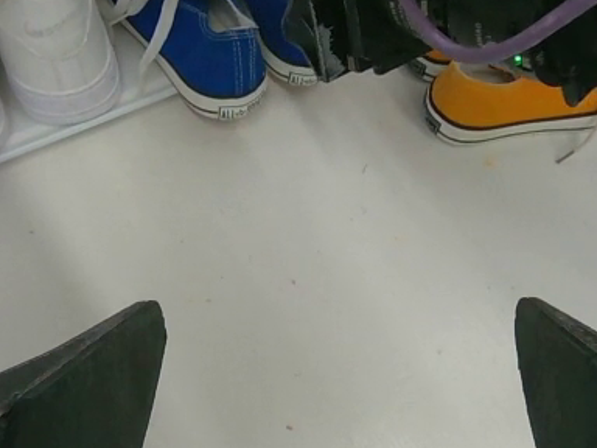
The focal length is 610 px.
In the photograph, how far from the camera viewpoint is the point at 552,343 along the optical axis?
113 millimetres

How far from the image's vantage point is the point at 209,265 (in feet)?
1.474

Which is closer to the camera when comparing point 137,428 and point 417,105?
point 137,428

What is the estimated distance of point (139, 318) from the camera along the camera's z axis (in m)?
0.139

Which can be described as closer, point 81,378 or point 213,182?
point 81,378

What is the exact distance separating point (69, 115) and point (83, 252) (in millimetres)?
102

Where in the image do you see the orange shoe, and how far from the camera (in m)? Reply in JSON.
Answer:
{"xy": [515, 105], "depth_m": 0.496}

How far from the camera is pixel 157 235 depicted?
1.490 ft

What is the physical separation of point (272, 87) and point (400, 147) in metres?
0.120

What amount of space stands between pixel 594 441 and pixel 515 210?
0.434 m

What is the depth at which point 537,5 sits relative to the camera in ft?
0.717

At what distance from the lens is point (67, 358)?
0.362ft

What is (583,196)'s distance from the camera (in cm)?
51.7

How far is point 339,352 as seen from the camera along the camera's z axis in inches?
17.06

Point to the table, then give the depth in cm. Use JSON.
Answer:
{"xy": [305, 357], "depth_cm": 42.9}

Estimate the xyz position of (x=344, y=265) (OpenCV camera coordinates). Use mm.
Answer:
(35, 31, 462)

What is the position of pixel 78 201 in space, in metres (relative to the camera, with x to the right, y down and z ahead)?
(-0.161, -0.017, 0.457)

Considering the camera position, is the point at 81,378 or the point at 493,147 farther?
the point at 493,147

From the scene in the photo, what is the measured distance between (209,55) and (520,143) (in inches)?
11.04
